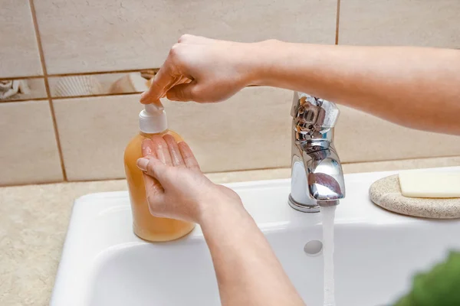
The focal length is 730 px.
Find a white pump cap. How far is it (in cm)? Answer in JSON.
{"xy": [152, 119], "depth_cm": 89.1}
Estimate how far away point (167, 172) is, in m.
0.846
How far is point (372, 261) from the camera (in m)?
0.975
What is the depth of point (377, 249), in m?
0.971
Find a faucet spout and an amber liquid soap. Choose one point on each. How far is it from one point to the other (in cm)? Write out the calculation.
Faucet spout: at (313, 155), depth ≈ 89.8 cm
Amber liquid soap: at (138, 186), depth ≈ 90.8 cm
Gap across the image ≈ 22.2 cm
Depth gap = 90.8 - 89.8 = 1.0 cm
Straight-line distance = √(gap across the image² + depth gap²) = √(22.2² + 1.0²) = 22.2 cm
